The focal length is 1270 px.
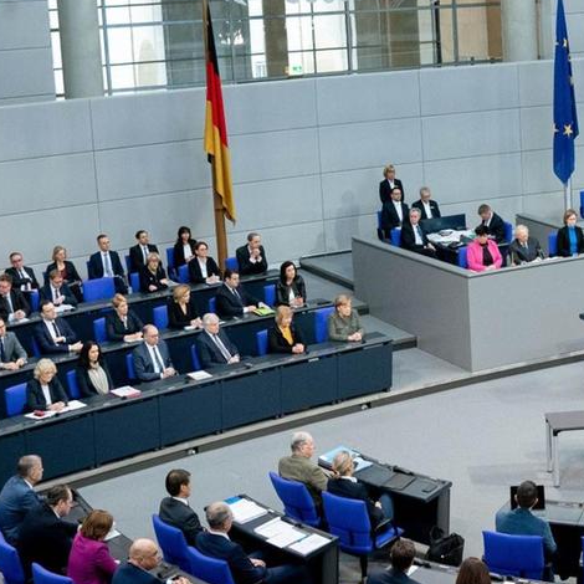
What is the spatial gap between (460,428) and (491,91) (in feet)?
26.5

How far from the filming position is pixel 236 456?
11478 millimetres

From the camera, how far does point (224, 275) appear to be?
1423cm

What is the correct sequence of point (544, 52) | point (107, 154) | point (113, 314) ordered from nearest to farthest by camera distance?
point (113, 314)
point (107, 154)
point (544, 52)

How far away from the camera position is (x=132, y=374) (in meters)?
12.1

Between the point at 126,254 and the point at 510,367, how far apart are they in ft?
19.2

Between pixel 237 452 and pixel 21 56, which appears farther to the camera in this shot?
pixel 21 56

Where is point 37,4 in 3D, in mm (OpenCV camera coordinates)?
(-3320, -3764, 16676)

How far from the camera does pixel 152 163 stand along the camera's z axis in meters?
16.9

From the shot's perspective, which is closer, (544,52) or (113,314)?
(113,314)

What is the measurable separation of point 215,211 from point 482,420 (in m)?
5.12

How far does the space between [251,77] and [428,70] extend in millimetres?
2742

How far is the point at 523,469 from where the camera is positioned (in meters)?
10.7

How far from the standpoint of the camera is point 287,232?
17890 mm

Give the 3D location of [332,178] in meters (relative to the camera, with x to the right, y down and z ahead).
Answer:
(0.58, -1.62, 18.04)

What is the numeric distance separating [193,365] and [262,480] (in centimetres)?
235

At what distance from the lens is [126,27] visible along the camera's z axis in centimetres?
1853

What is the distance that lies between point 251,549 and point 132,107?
9.31 metres

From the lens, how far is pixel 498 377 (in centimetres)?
1326

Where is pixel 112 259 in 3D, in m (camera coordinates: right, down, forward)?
(-2.15, -0.40, 15.32)

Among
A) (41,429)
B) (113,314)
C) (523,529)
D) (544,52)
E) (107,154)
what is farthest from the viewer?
(544,52)

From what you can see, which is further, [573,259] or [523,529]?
[573,259]

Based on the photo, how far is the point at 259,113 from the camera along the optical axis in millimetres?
17492
